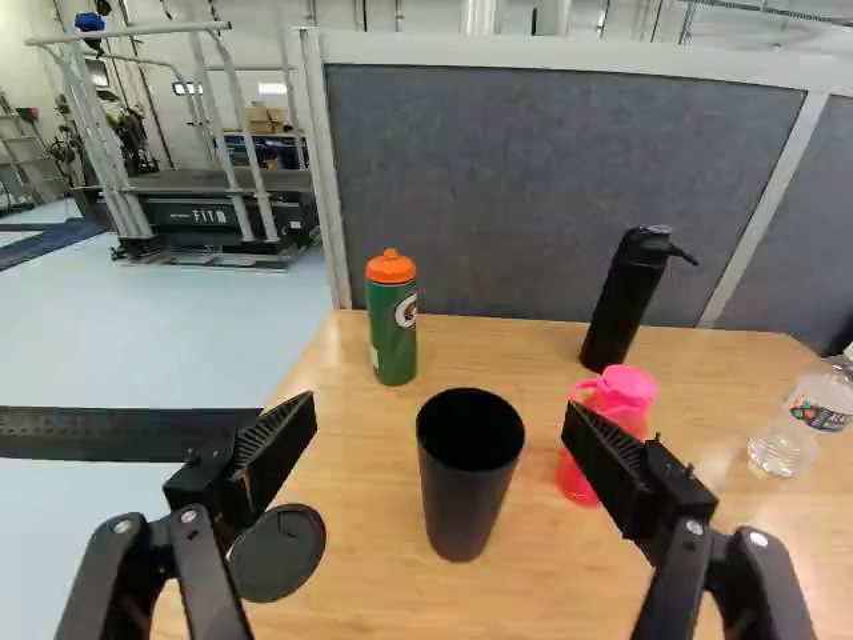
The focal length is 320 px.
**Question:** Do you think the pink bottle located at x=616, y=402 or the grey partition is closer to the camera?
**Answer:** the pink bottle

**Question:** Do you think the black bottle located at x=623, y=300 or the black disc is closer to the camera?
**Answer:** the black disc

**Question:** Give your best guess for how wide the green bottle located at x=393, y=335 is.
**Answer:** approx. 7.1 cm

**Question:** For this image, determine the depth of the green bottle located at x=393, y=335.
**Answer:** approx. 47.7 cm

